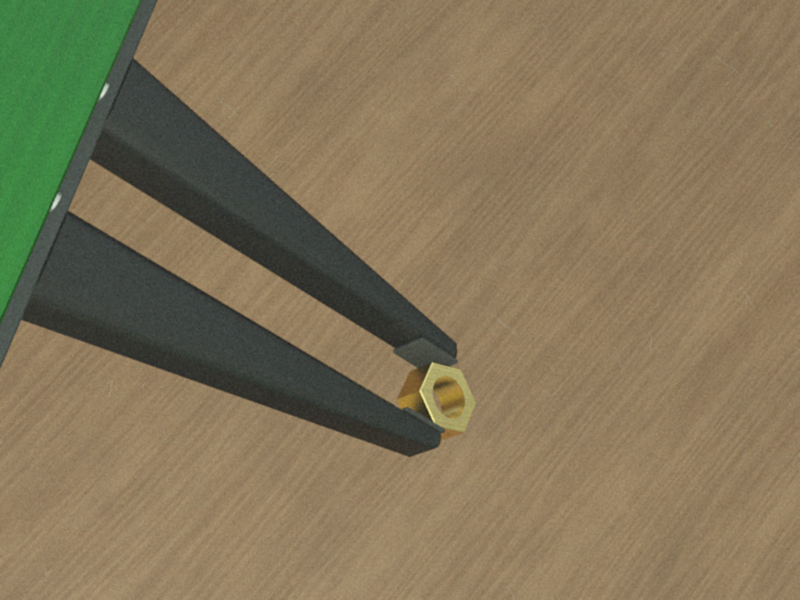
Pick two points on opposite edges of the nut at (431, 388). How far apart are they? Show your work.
True size ≈ 2.2 cm
Edge pixels: (409, 372), (469, 418)
Size in pixels = sqrt((469 - 409)^2 + (418 - 372)^2) = 76 px
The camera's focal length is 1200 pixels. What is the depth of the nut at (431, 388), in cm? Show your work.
Depth = focal length * true size / size in pixels = 1200 * 2.2 / 76 = 34.7 cm
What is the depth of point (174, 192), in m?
0.308
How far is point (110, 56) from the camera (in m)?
0.288
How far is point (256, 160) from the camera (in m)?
0.569
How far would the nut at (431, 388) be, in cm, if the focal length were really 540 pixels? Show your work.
Depth = focal length * true size / size in pixels = 540 * 2.2 / 76 = 15.6 cm
